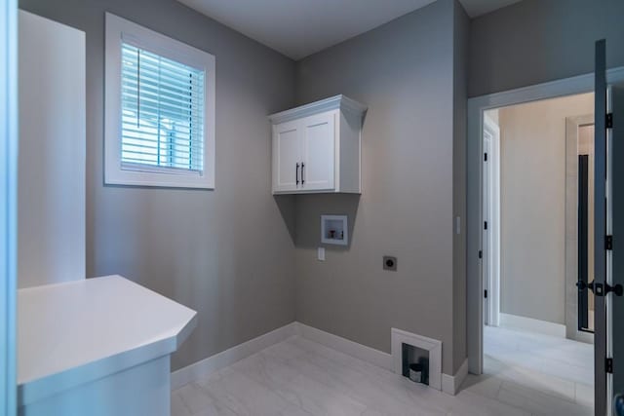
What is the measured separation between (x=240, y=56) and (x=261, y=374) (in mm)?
2700

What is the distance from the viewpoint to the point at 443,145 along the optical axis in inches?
87.0

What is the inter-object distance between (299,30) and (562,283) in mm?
3633

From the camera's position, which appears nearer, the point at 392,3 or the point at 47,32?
the point at 47,32

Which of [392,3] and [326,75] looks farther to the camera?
[326,75]

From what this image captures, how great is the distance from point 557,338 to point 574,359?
511 millimetres

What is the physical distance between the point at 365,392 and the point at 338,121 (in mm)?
2066

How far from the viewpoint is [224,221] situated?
8.38 feet

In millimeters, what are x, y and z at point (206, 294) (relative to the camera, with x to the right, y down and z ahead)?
(-851, 698, 2420)

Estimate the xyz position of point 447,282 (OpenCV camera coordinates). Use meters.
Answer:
(0.99, 0.54, 2.20)

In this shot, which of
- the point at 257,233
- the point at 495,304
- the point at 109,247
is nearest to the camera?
the point at 109,247

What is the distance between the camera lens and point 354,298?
273cm

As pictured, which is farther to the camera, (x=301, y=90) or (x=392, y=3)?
(x=301, y=90)

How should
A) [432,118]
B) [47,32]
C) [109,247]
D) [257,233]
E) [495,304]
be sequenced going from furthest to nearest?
[495,304] > [257,233] > [432,118] > [109,247] > [47,32]

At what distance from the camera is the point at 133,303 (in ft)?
3.48

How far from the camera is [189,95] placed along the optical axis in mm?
2336

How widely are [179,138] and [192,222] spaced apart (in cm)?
64

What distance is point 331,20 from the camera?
2469 mm

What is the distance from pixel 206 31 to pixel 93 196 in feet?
5.01

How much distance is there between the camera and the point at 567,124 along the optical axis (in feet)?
10.3

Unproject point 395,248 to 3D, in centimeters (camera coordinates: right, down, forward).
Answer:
(68, 34, 246)

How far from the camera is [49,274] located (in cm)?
128

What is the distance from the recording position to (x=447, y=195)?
2.19 m
